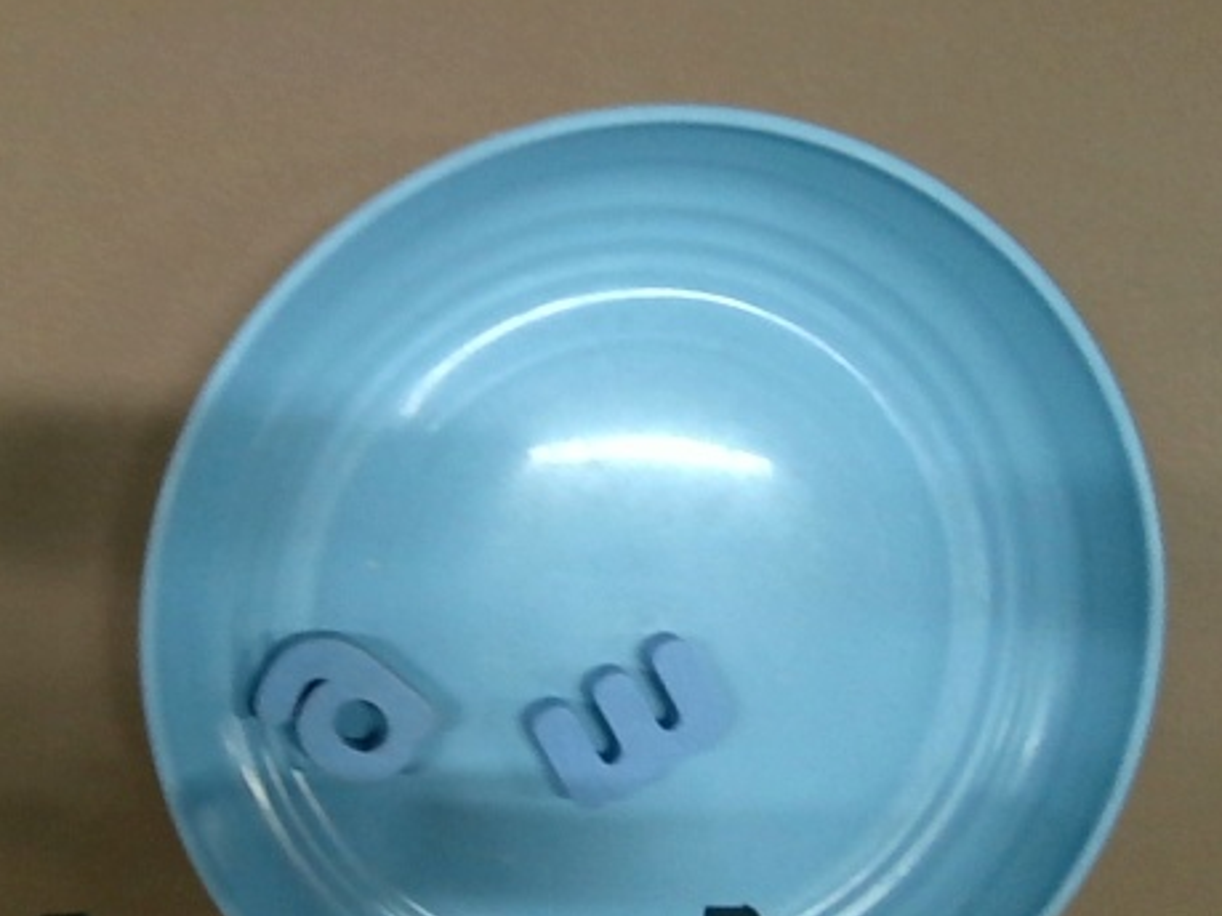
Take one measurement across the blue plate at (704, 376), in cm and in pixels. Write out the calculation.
Physical size ≈ 19.6 cm
Opposite edges: (170, 806), (1127, 416)
Apparent size = sqrt((1127 - 170)^2 + (806 - 416)^2) = 1033 px
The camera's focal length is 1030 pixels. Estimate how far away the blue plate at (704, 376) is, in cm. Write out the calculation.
Depth = focal length * physical size / apparent size = 1030 * 19.6 / 1033 = 19.5 cm
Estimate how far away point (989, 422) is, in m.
0.209
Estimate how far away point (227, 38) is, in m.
0.199
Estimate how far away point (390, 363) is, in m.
0.199
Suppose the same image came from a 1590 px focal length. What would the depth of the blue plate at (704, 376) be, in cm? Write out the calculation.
Depth = focal length * physical size / apparent size = 1590 * 19.6 / 1033 = 30.2 cm
